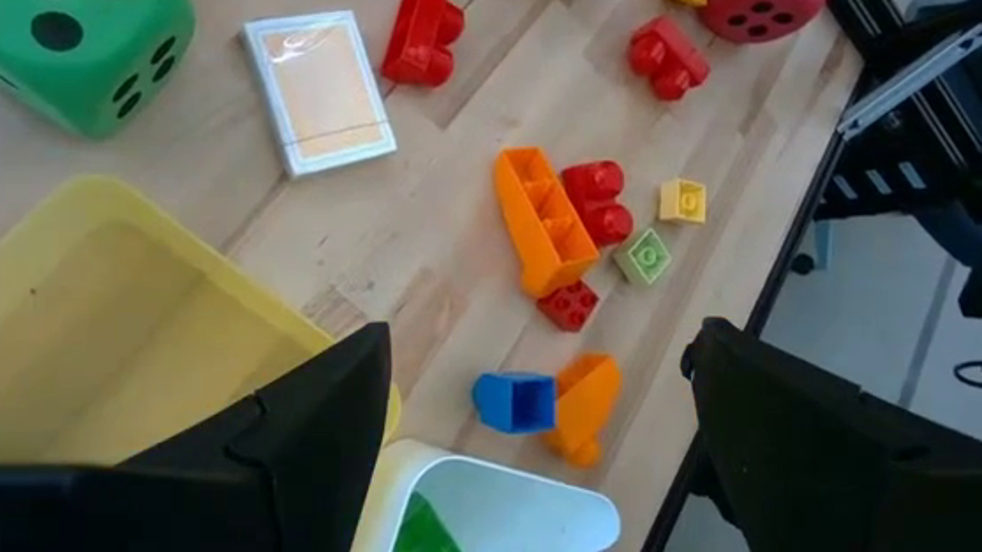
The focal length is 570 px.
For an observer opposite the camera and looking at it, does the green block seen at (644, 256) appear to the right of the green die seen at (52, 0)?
No

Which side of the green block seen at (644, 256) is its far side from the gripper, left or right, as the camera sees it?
Right

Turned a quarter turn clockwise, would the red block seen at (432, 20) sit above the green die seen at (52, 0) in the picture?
No

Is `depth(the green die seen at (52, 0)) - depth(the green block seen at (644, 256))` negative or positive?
Negative

